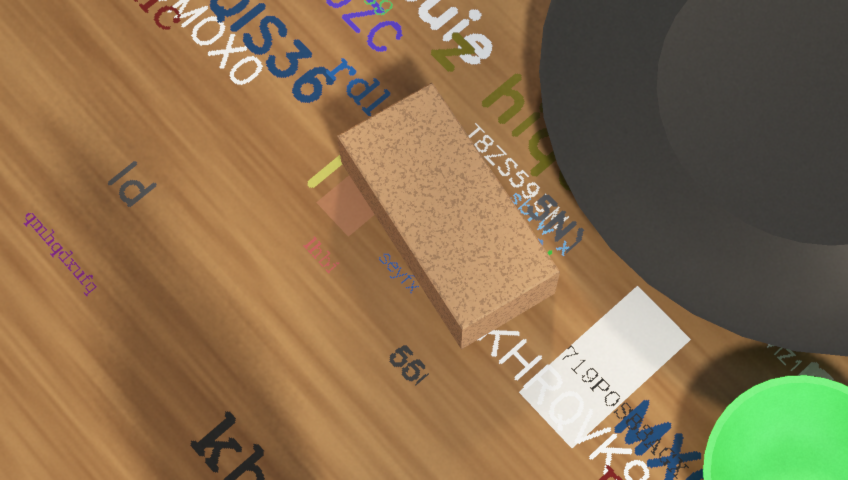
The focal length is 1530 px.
Relative to the camera, the box at (447, 215) sits at a depth of 64.8 cm.
The estimated depth of point (342, 140) from the camera is 66.0 cm.
Point (342, 140) and the box at (447, 215) sit about 5.7 cm from each other.
Relative to the camera, point (328, 119) sits at a depth of 69.9 cm.
